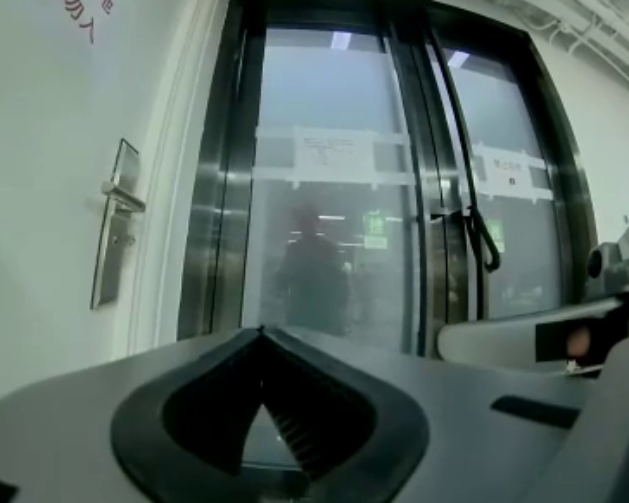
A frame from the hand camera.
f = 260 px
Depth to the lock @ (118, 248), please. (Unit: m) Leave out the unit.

0.413

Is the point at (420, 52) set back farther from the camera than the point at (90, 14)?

Yes

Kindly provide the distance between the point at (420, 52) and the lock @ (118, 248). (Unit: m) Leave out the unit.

1.493

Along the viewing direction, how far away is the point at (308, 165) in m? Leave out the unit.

0.950

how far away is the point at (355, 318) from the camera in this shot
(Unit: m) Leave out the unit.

0.934

